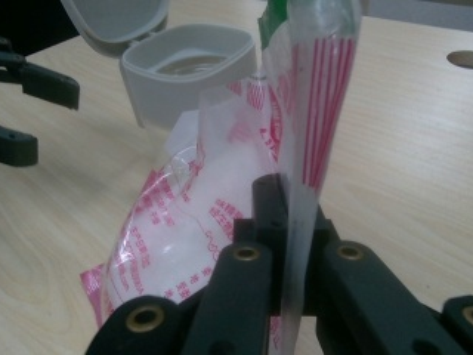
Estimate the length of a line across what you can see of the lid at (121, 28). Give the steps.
Real size ≈ 5.7 cm
Edges: (77, 28), (161, 28)
Size in pixels = 161 - 77 = 84 px
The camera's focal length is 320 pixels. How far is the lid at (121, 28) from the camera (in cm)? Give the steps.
Depth = focal length · real size / size in pixels = 320 · 5.7 / 84 = 21.7 cm
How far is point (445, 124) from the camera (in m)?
0.288
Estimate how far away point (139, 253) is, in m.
0.160
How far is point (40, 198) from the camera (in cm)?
26.7
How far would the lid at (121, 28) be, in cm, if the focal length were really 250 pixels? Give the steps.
Depth = focal length · real size / size in pixels = 250 · 5.7 / 84 = 17.0 cm
